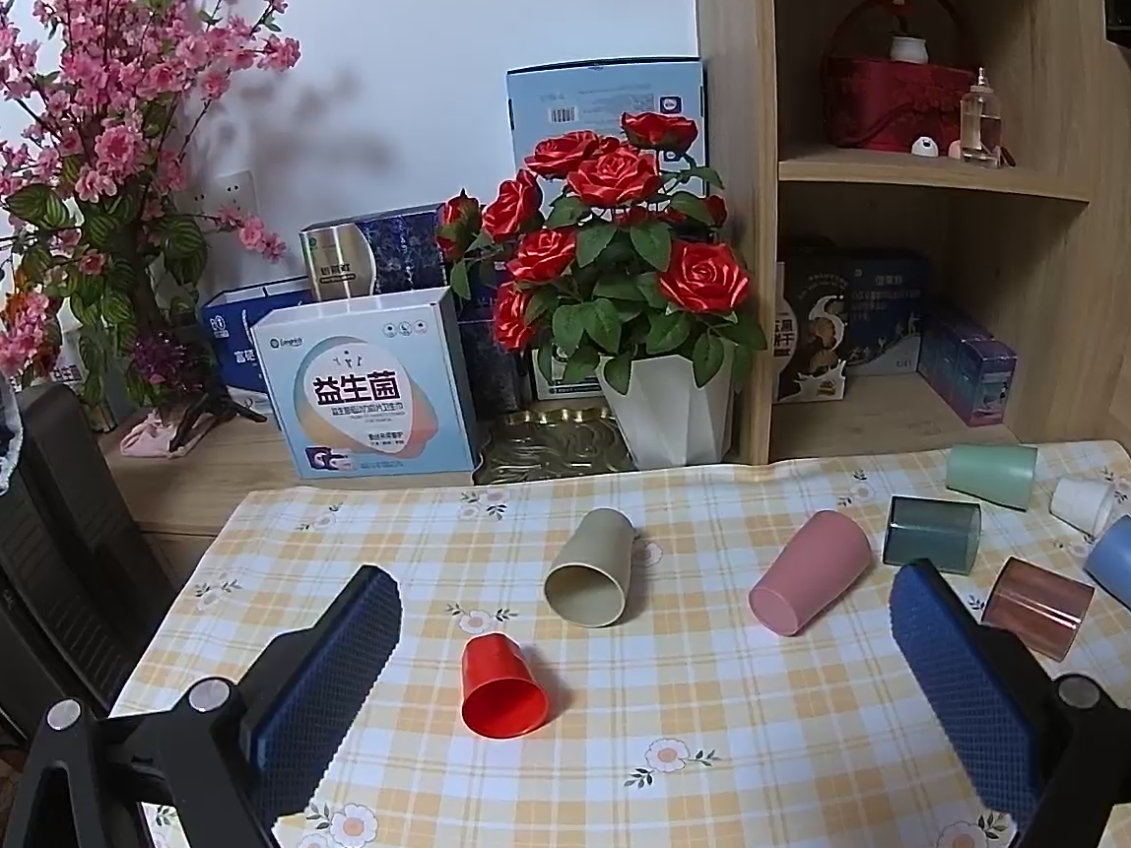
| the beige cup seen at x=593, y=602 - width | 2.5 in |
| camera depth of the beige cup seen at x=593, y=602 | 21.0 in |
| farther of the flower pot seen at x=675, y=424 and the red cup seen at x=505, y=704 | the flower pot |
